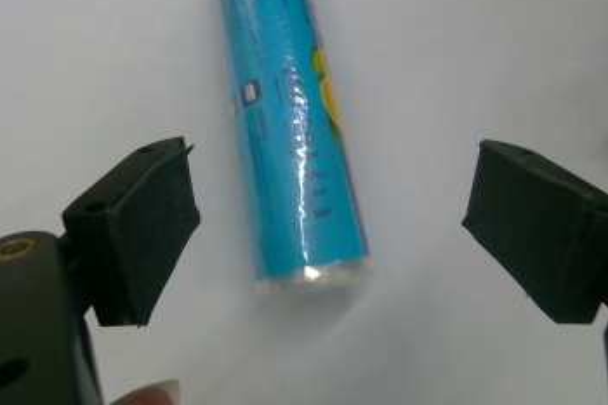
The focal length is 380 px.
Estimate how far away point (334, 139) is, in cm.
19.9
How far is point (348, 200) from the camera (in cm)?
19.3
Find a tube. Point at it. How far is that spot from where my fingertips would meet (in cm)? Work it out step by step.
Where the fingertips would meet: at (327, 180), depth ≈ 10.8 cm
Tube: at (299, 136), depth ≈ 19.2 cm
Ahead = object depth − fingertip depth = 19.2 − 10.8 = 8.4 cm
Right of the fingertips ≈ -1.1 cm
Down from the fingertips ≈ -2.6 cm
Distance = √(ahead² + right² + down²) = √(8.4² + (-1.1)² + (-2.6)²) = 8.9 cm
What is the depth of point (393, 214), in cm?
23.2
